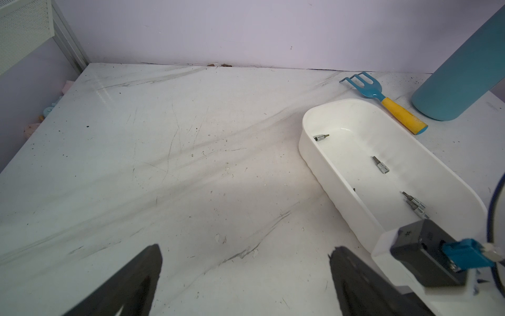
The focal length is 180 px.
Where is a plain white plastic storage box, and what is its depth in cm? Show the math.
Location: (363, 191)
Edge pixels: (349, 225), (421, 144)
Apparent span = √((421 − 349)² + (225 − 144)²) = 108 px
True span ≈ 17.2 cm
Distance = focal length × true span ÷ apparent span = 180 × 17.2 ÷ 108 = 28.7 cm
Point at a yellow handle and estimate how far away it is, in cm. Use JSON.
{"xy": [413, 123], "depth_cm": 38.0}
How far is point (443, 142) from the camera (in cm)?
38.0
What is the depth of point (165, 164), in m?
0.31
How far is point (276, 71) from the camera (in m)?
0.49
